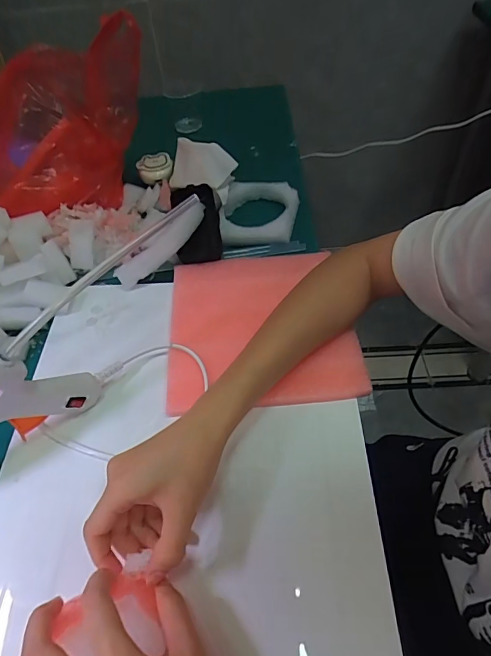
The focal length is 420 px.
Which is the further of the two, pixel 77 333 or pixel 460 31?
pixel 460 31

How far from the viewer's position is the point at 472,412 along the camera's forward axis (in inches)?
44.91

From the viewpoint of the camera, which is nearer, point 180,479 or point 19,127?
point 180,479

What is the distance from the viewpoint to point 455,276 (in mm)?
294

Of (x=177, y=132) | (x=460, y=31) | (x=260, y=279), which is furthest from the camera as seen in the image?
(x=460, y=31)

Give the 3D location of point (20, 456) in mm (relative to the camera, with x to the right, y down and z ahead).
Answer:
(-187, 106, 347)

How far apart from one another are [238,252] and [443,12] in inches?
36.81

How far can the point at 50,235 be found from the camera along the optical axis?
1.526 feet

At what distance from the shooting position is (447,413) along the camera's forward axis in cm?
115.3

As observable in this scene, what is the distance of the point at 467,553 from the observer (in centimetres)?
34.5

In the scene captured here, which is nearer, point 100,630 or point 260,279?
point 100,630

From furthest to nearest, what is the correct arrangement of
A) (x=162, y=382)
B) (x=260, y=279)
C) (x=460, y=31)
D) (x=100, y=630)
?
(x=460, y=31) → (x=260, y=279) → (x=162, y=382) → (x=100, y=630)

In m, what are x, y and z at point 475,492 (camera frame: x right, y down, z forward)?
(0.172, 0.122, 0.313)

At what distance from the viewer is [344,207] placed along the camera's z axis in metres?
1.317

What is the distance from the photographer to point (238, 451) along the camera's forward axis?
33.5 centimetres

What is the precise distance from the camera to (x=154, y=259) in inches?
17.13

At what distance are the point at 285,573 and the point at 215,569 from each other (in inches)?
1.97

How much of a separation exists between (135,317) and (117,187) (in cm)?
20.1

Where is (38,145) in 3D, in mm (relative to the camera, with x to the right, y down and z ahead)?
(-228, -201, 457)

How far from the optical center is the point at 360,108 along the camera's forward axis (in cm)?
114.7

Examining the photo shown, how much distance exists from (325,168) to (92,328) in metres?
0.871

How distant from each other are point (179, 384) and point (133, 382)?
0.156 feet

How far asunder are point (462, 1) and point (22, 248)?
112.3 centimetres
